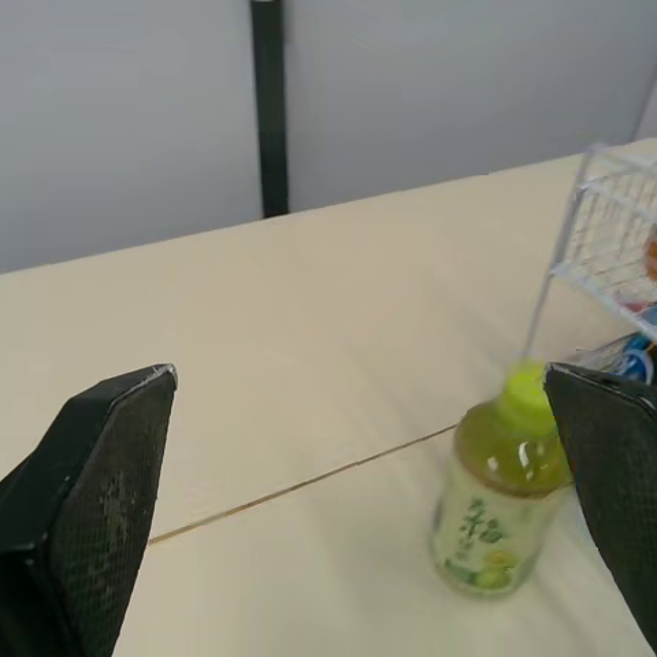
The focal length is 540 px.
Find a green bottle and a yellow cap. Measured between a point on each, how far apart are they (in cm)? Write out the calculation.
Green bottle: pixel (509, 478), depth ≈ 24.8 cm
Yellow cap: pixel (524, 403), depth ≈ 24.0 cm
Offset across the image ≈ 3.6 cm
Depth offset = 24.8 - 24.0 = 0.8 cm
Total distance = sqrt(offset across the image^2 + depth offset^2) = sqrt(3.6^2 + 0.8^2) = 3.7 cm
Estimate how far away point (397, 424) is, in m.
0.426
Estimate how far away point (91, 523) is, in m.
0.064
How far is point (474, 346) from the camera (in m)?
0.494
